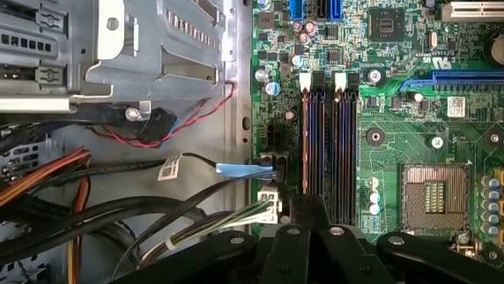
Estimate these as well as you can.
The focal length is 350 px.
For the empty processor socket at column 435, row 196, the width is 4cm.
